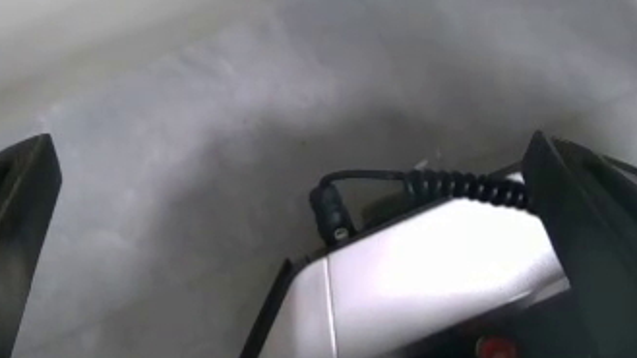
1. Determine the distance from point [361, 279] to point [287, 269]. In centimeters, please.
6.2 cm
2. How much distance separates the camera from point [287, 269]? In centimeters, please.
50.0 cm
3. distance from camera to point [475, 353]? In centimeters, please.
48.0 cm
